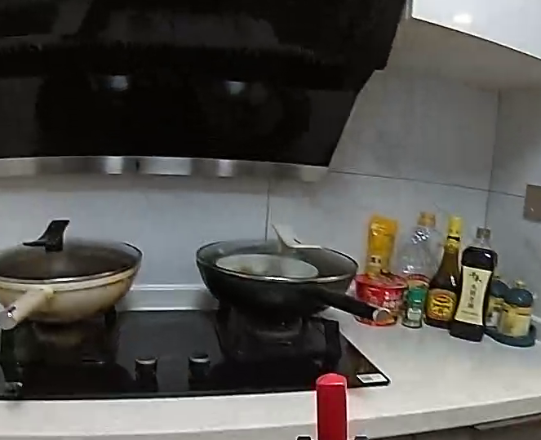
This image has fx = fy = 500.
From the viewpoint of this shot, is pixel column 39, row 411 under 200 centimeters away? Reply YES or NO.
YES

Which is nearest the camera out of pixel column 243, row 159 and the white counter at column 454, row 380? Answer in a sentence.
That's the white counter at column 454, row 380.

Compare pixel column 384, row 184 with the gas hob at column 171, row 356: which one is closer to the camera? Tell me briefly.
The gas hob at column 171, row 356, it seems.

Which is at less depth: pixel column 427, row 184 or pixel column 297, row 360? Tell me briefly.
Pixel column 297, row 360, by the look of it.

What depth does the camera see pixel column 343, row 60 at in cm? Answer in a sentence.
Pixel column 343, row 60 sits about 90 centimeters away.

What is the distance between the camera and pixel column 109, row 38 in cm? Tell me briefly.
Looks like 81 centimeters.

